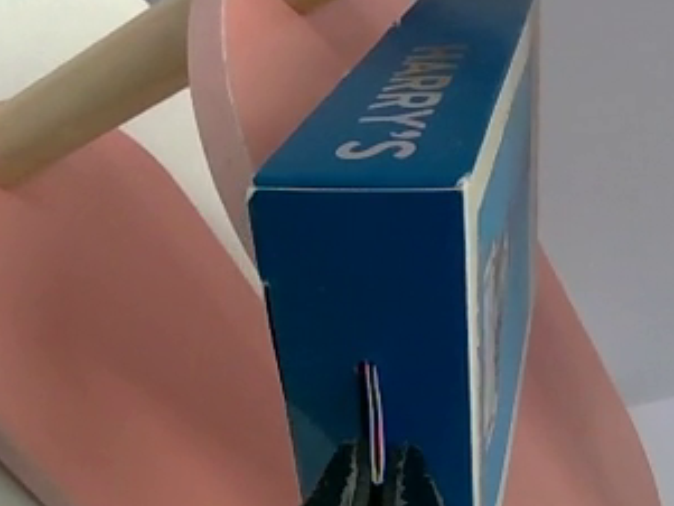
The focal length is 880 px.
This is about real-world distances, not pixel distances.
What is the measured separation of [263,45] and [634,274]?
0.559 metres

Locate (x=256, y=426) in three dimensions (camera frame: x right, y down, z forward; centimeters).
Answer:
(-4.3, 9.4, 47.4)

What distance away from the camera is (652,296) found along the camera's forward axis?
0.782m

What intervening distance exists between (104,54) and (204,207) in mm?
203

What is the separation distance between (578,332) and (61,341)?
25.0cm

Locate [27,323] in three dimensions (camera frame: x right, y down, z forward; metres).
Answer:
(-0.130, 0.031, 0.383)

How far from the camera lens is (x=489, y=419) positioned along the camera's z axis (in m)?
0.173

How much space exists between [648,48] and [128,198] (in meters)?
0.345

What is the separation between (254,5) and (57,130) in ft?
0.381

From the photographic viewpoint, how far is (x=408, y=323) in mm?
143

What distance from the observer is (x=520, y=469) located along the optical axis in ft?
1.127

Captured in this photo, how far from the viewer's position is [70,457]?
0.376 m

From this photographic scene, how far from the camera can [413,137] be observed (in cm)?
15.5

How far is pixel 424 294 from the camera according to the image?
14.0 cm

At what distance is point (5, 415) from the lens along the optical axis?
360 mm

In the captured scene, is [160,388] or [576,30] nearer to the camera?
[160,388]

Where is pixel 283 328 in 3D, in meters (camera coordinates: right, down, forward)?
(-0.009, 0.013, 0.151)

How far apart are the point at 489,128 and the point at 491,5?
0.106m

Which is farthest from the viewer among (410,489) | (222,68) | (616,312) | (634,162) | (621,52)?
(616,312)

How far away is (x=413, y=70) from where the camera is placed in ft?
0.653

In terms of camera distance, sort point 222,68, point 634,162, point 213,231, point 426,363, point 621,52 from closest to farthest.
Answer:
point 426,363 < point 222,68 < point 213,231 < point 621,52 < point 634,162

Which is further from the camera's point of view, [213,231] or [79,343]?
[213,231]

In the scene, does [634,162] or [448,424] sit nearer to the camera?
[448,424]
